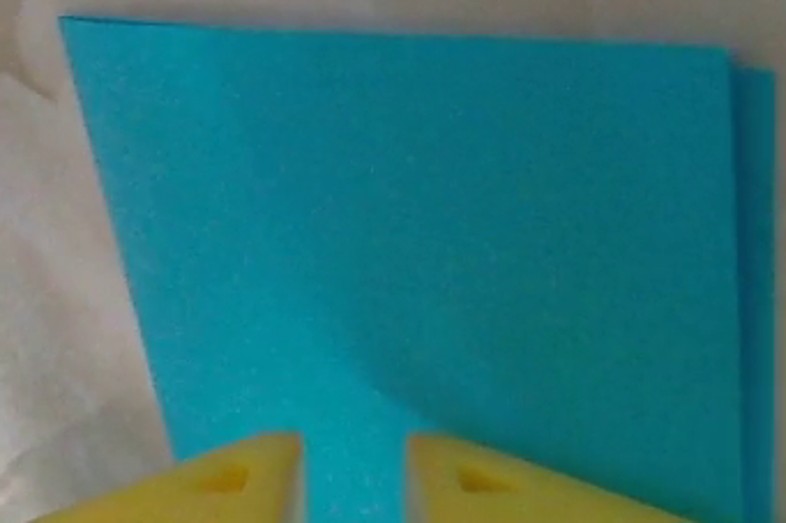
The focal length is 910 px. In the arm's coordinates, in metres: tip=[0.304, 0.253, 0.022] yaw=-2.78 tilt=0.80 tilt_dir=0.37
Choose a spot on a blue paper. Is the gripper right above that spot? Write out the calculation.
Blue paper: pixel (485, 240)
Going straight down, the gripper lands at: (420, 430)
Error right in the image ≈ 0.007 m
Error up in the image ≈ 0.027 m
Image right, in the arm's axes = (cos(yaw), sin(yaw)) = (cos(-2.78), sin(-2.78)) = (-0.935, -0.354)
Image up, in the arm's axes = (-sin(yaw), cos(yaw)) = (0.354, -0.935)
Move = error right × image right + error up × image up = 0.007 × (-0.935, -0.354) + 0.027 × (0.354, -0.935) = (0.003, -0.028) m
Target = tip + move = (0.304, 0.253) + (0.003, -0.028) = (0.307, 0.225) m
Length of the move = √(0.003² + (-0.028)²) = 0.028 m
Lined up (within 0.02 m)? 0.028 ≥ 0.02, so no
